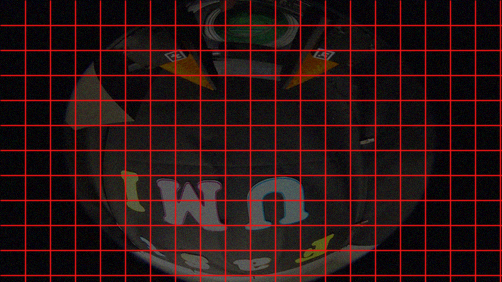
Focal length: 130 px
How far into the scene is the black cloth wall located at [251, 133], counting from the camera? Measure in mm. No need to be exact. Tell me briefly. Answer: About 612 mm.
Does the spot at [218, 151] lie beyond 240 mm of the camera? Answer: yes
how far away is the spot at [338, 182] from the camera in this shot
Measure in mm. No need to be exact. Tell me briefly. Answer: It's about 545 mm away.
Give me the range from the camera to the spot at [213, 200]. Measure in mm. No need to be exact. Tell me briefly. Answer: About 503 mm.
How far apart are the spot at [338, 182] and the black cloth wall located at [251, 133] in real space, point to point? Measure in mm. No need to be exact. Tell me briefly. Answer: roughly 597 mm
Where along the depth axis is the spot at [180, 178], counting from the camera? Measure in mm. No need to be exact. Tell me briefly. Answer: 525 mm from the camera.
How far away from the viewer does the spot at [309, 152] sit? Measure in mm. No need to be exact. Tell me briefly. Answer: The camera is 597 mm from the spot at [309, 152].
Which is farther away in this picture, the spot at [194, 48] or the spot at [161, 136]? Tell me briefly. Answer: The spot at [161, 136] sits farther back.
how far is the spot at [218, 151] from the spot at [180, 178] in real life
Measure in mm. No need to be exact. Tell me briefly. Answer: The distance is about 249 mm.
